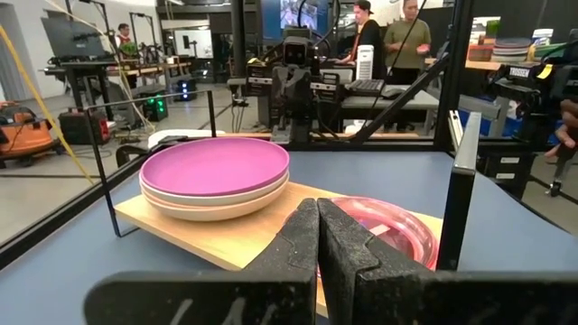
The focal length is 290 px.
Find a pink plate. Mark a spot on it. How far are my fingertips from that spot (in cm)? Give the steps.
Where the fingertips would meet: at (318, 216), depth ≈ 11.0 cm
Pink plate: at (219, 166), depth ≈ 44.5 cm
Forward = object depth - fingertip depth = 44.5 - 11.0 = 33.5 cm
Right of the fingertips ≈ -11.9 cm
Down from the fingertips ≈ -1.7 cm
Total distance = √(forward² + right² + down²) = √(33.5² + (-11.9)² + (-1.7)²) = 35.6 cm
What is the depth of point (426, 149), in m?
0.75
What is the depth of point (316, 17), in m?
1.15
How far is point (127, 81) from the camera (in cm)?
437.6
